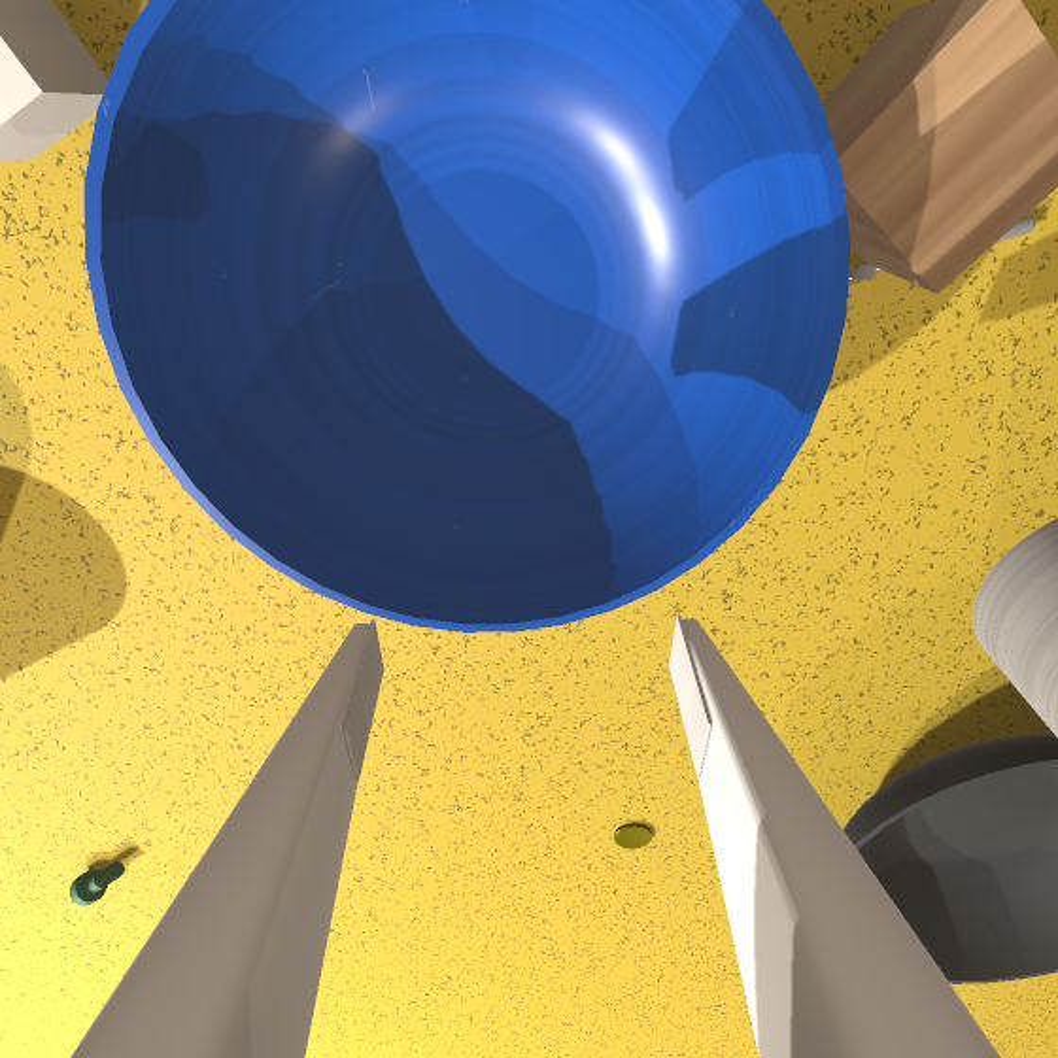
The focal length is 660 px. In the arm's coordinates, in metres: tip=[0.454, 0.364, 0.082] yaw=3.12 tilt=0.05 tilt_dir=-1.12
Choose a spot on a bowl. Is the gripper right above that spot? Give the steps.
Bowl: at (469, 288)
Going straight down, the gripper lands at: (528, 510)
Error right in the picture ≈ -0.016 m
Error up in the picture ≈ 0.063 m
Picture right, in the arm's axes = (cos(yaw), sin(yaw)) = (cos(3.12), sin(3.12)) = (-1.000, 0.022)
Picture up, in the arm's axes = (-sin(yaw), cos(yaw)) = (-0.022, -1.000)
Move = error right · picture right + error up · picture up = -0.016 · (-1.000, 0.022) + 0.063 · (-0.022, -1.000) = (0.015, -0.063) m
Goal = tip + move = (0.454, 0.364) + (0.015, -0.063) = (0.469, 0.301) m
Length of the move = √(0.015² + (-0.063)²) = 0.065 m
Lined up (within 0.02 m)? 0.065 ≥ 0.02, so no
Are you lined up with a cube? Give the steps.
Cube: at (945, 136)
Going straight down, the gripper lands at: (528, 510)
Error right in the picture ≈ 0.084 m
Error up in the picture ≈ 0.098 m
Picture right, in the arm's axes = (cos(yaw), sin(yaw)) = (cos(3.12), sin(3.12)) = (-1.000, 0.022)
Picture up, in the arm's axes = (-sin(yaw), cos(yaw)) = (-0.022, -1.000)
Move = error right · picture right + error up · picture up = 0.084 · (-1.000, 0.022) + 0.098 · (-0.022, -1.000) = (-0.086, -0.096) m
Goal = tip + move = (0.454, 0.364) + (-0.086, -0.096) = (0.368, 0.268) m
Length of the move = √((-0.086)² + (-0.096)²) = 0.129 m
Lined up (within 0.02 m)? 0.129 ≥ 0.02, so no
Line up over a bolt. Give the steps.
Bolt: at (95, 883)
Going straight down, the gripper lands at: (528, 510)
Error right in the picture ≈ -0.216 m
Error up in the picture ≈ -0.218 m
Picture right, in the arm's axes = (cos(yaw), sin(yaw)) = (cos(3.12), sin(3.12)) = (-1.000, 0.022)
Picture up, in the arm's axes = (-sin(yaw), cos(yaw)) = (-0.022, -1.000)
Move = error right · picture right + error up · picture up = -0.216 · (-1.000, 0.022) + (-0.218) · (-0.022, -1.000) = (0.221, 0.213) m
Goal = tip + move = (0.454, 0.364) + (0.221, 0.213) = (0.675, 0.577) m
Length of the move = √(0.221² + 0.213²) = 0.307 m
Lined up already (within 0.02 m)? 0.307 ≥ 0.02, so no
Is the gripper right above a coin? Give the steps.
Coin: at (631, 836)
Going straight down, the gripper lands at: (528, 510)
Error right in the picture ≈ 0.047 m
Error up in the picture ≈ -0.191 m
Picture right, in the arm's axes = (cos(yaw), sin(yaw)) = (cos(3.12), sin(3.12)) = (-1.000, 0.022)
Picture up, in the arm's axes = (-sin(yaw), cos(yaw)) = (-0.022, -1.000)
Move = error right · picture right + error up · picture up = 0.047 · (-1.000, 0.022) + (-0.191) · (-0.022, -1.000) = (-0.043, 0.192) m
Goal = tip + move = (0.454, 0.364) + (-0.043, 0.192) = (0.411, 0.556) m
Length of the move = √((-0.043)² + 0.192²) = 0.197 m
Lined up (within 0.02 m)? 0.197 ≥ 0.02, so no
